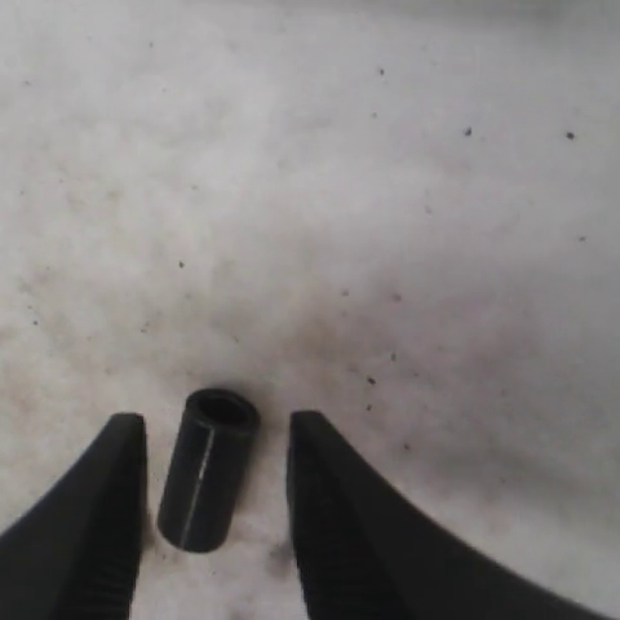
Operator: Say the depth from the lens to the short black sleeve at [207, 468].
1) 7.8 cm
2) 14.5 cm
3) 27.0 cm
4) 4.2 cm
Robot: 2
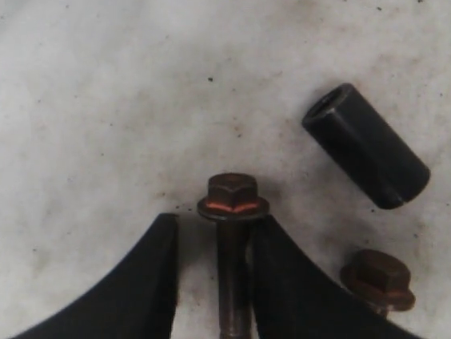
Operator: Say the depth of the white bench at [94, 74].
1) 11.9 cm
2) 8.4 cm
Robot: 1
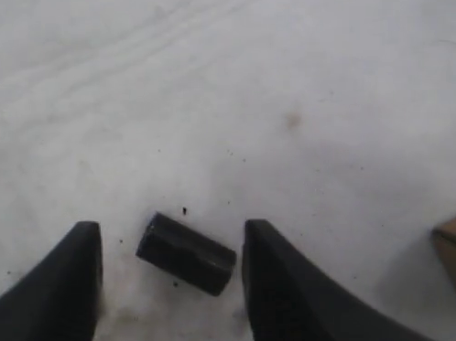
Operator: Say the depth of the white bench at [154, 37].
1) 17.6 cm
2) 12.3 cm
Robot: 1
